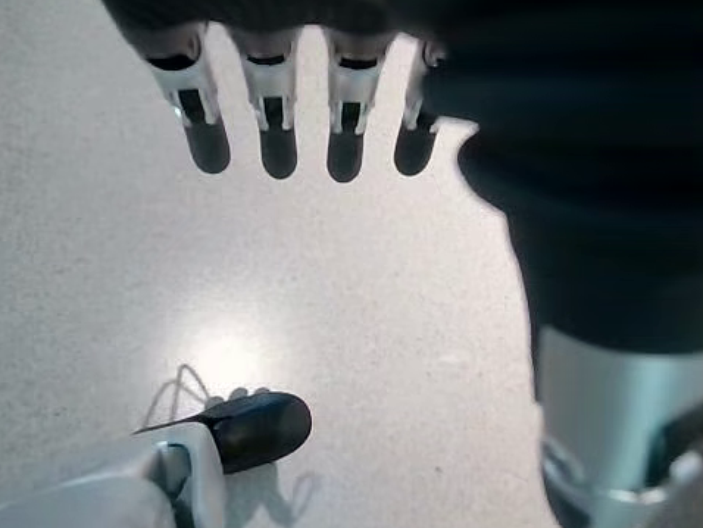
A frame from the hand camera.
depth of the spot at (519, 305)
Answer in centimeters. Roughly 62 cm
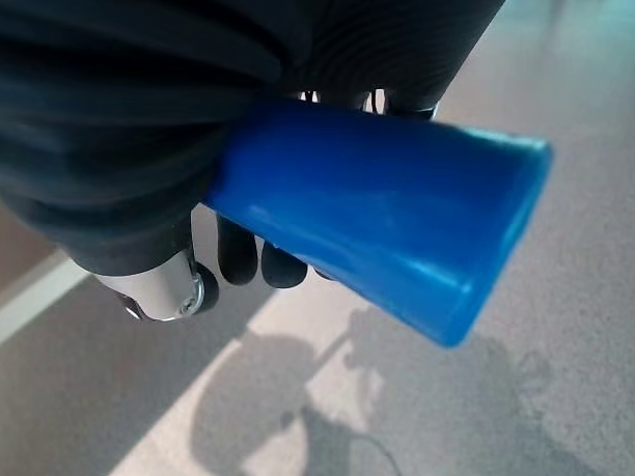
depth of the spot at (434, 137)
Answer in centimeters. Roughly 7 cm
